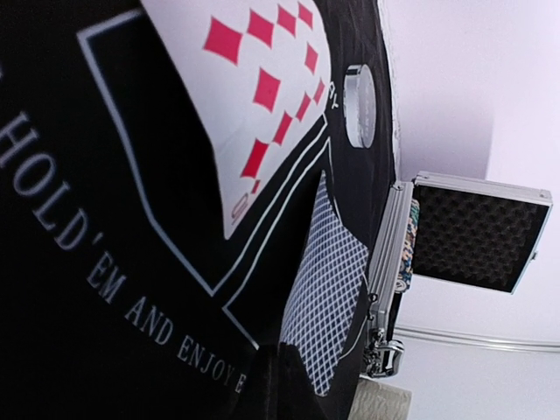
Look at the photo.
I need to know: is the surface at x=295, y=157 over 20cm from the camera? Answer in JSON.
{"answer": false}
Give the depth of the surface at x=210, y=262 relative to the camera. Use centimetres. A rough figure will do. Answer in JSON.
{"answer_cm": 7}
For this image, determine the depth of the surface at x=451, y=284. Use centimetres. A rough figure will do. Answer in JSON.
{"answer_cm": 64}
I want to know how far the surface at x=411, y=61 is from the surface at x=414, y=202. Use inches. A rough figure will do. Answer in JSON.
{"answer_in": 9}
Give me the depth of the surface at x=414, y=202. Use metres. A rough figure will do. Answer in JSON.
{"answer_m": 0.37}
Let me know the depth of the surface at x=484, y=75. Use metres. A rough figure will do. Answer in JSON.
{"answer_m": 0.34}
